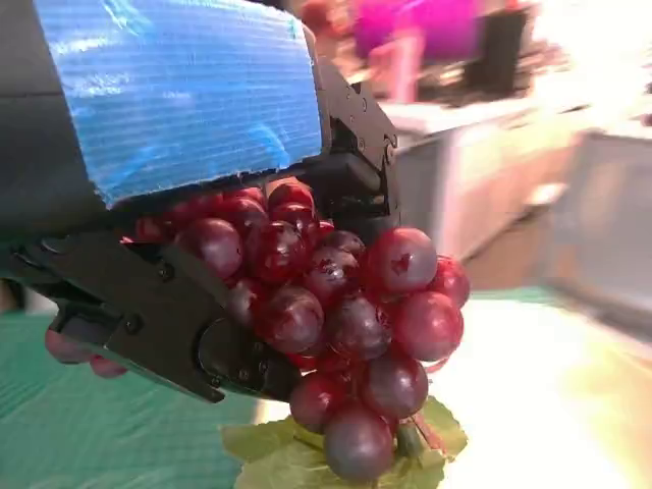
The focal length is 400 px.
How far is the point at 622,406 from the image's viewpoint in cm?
26.6

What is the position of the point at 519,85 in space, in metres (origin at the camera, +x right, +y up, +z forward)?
(0.999, 0.833, 2.036)

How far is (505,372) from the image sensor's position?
29.1 cm

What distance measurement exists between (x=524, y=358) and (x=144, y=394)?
0.279 meters

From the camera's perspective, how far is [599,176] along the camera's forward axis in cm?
92.0

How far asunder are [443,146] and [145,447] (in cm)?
143.1

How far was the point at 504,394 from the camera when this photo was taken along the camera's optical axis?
0.283 metres

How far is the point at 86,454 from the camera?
24.1cm

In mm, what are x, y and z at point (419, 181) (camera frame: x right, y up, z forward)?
(369, 254, 1557)

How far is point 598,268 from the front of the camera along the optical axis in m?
0.977

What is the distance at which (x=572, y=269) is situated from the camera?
101.8 centimetres

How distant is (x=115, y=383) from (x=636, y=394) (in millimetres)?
370

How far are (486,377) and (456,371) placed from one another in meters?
0.021

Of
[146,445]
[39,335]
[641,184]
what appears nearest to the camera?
[146,445]

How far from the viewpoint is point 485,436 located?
255 mm

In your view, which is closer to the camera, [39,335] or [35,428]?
[35,428]

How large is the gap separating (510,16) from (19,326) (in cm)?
227.3

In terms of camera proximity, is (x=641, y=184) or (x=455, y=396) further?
(x=641, y=184)

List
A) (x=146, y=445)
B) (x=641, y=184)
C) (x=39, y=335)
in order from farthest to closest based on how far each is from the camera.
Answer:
1. (x=641, y=184)
2. (x=39, y=335)
3. (x=146, y=445)

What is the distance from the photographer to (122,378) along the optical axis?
30.2cm

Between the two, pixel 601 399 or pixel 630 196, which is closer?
pixel 601 399

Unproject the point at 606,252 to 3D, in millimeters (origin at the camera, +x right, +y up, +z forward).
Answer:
(681, -12, 956)

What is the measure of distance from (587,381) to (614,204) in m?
0.825
